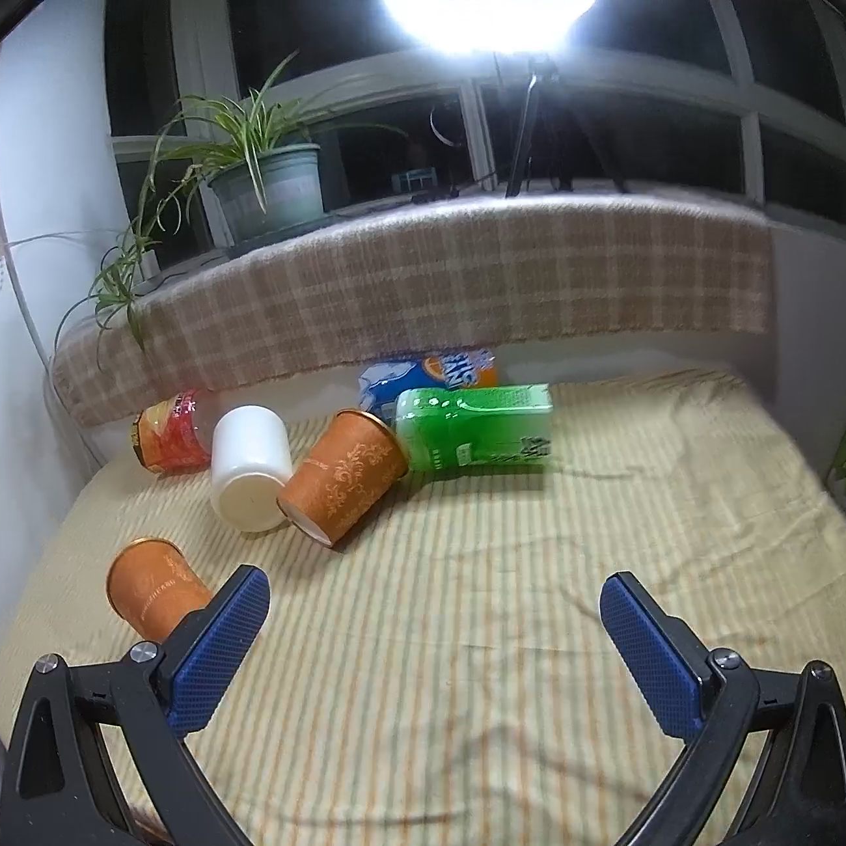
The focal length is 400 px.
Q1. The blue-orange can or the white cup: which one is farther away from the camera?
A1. the blue-orange can

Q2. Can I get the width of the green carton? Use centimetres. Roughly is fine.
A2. 6 centimetres

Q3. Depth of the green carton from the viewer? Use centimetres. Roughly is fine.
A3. 29 centimetres

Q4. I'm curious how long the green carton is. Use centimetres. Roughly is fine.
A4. 12 centimetres

